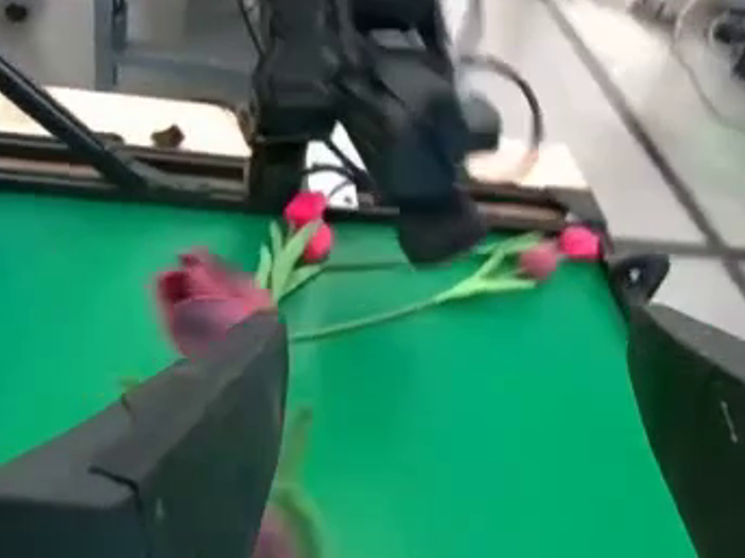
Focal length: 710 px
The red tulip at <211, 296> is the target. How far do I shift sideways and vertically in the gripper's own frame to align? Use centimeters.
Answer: left 6.4 centimeters, then down 4.5 centimeters
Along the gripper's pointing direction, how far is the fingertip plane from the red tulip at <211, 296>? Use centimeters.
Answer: roughly 10.5 centimeters
